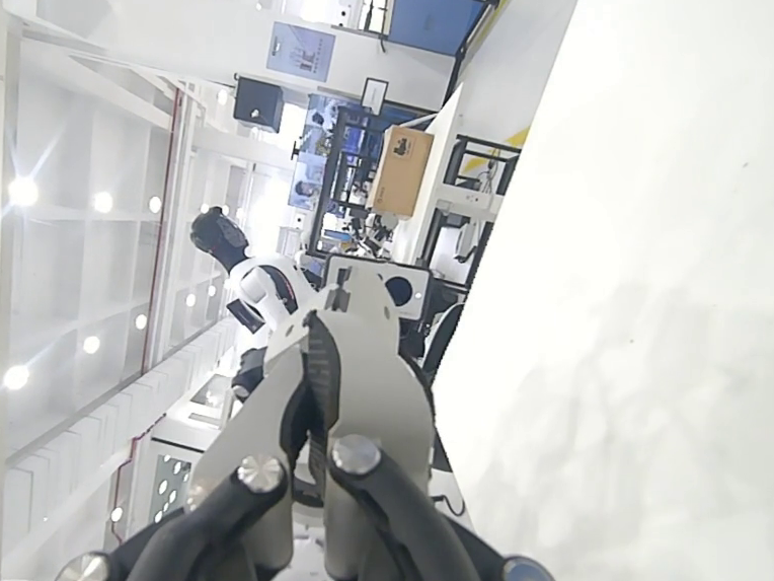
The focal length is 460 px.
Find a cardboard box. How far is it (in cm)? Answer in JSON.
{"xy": [407, 148], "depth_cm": 172.4}
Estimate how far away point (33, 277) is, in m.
3.791
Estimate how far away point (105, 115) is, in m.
4.084
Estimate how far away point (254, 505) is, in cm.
8.0
